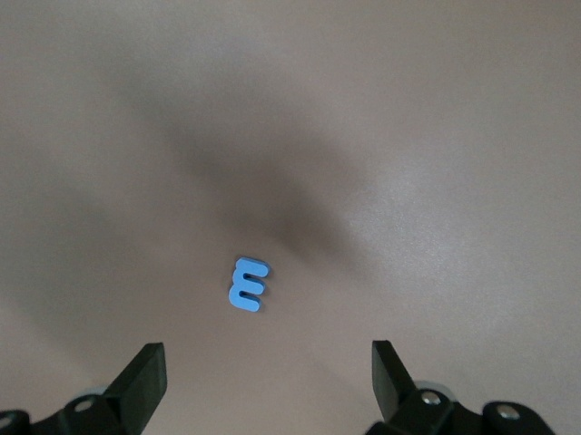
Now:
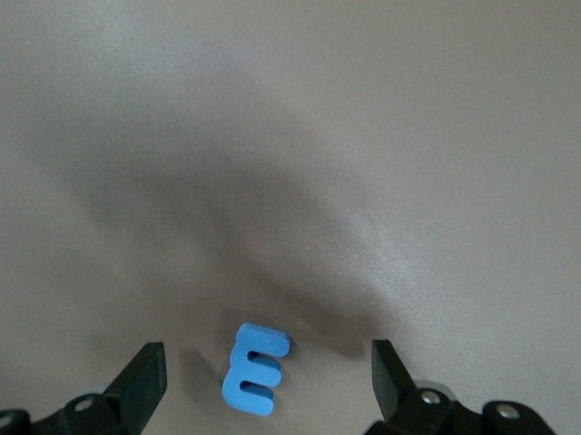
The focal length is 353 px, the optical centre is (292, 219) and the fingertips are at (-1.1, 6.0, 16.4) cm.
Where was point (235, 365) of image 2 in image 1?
[236, 282]
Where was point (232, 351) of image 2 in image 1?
[234, 273]
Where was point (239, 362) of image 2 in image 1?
[238, 280]
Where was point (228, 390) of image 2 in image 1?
[231, 296]
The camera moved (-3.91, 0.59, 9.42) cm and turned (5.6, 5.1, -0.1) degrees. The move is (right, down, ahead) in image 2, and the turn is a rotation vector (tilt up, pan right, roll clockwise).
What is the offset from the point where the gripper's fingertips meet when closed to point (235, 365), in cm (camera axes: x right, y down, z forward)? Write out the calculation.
Same point in image 1: (236, 282)
Lens distortion: small
With the camera's turn undone = (236, 282) rotated by (-5.6, -5.1, 0.1) degrees = (201, 320)
Disparity in y = 320 - 365 = -45 px
Pixels from centre = 320 - 219 = 101 px
Depth = (focal length × move down - pixels from centre × move ahead) / disparity = (353 × 0.59 - 101 × 9.42) / (-45) = (208.27 - 951.42) / (-45) = -743.15 / (-45) = 16.5 cm
Right of the camera = (x - centre x) × depth / focal length = (235 - 292) × 16.5 / 353 = -2.7 cm
Down from the camera = (y - centre y) × depth / focal length = (365 - 219) × 16.5 / 353 = 6.8 cm
From the fingertips = (right, down, depth) - fingertips = (-2.7, 6.8, 16.5) - (-1.1, 6.0, 16.4) = (-1.6, 0.8, 0.1) cm
Between the fingers? yes
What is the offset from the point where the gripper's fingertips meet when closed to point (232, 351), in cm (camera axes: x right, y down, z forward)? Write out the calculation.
Same point in image 1: (234, 273)
Lens distortion: small
With the camera's turn undone = (234, 273) rotated by (-5.6, -5.1, 0.1) degrees = (199, 310)
Disparity in y = 310 - 351 = -41 px
Pixels from centre = 310 - 219 = 91 px
Depth = (focal length × move down - pixels from centre × move ahead) / disparity = (353 × 0.59 - 91 × 9.42) / (-41) = (208.27 - 857.22) / (-41) = -648.95 / (-41) = 15.8 cm
Right of the camera = (x - centre x) × depth / focal length = (232 - 292) × 15.8 / 353 = -2.7 cm
Down from the camera = (y - centre y) × depth / focal length = (351 - 219) × 15.8 / 353 = 5.9 cm
From the fingertips = (right, down, depth) - fingertips = (-2.7, 5.9, 15.8) - (-1.1, 6.0, 16.4) = (-1.6, -0.1, -0.6) cm
Between the fingers? yes
